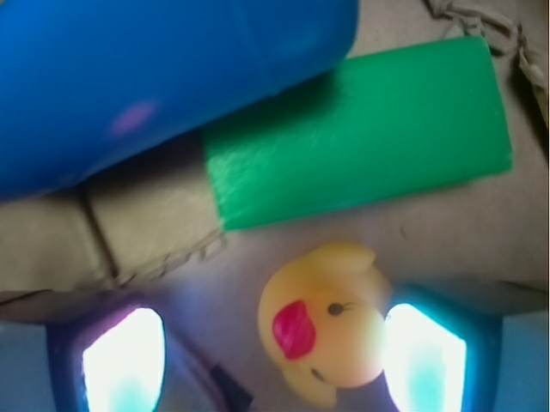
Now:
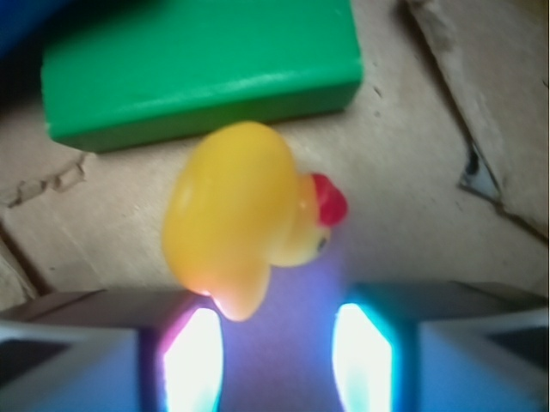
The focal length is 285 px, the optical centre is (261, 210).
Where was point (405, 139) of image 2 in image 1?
[518, 198]
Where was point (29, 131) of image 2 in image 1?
[164, 205]
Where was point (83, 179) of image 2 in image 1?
[225, 248]
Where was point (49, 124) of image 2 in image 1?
[222, 220]
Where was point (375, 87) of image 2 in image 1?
hidden
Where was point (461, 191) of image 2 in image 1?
out of view
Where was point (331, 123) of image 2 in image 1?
[457, 187]
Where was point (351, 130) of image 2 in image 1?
[474, 193]
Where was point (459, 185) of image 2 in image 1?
out of view
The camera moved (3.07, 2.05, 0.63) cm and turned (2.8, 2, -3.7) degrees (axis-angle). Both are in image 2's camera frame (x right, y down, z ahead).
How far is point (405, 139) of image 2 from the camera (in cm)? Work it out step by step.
In image 1: (518, 198)
Lens distortion: too large to triangulate
Estimated depth ~ 6.3 cm
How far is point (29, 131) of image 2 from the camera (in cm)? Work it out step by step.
In image 1: (164, 205)
Lens distortion: too large to triangulate
Estimated depth ~ 6.7 cm
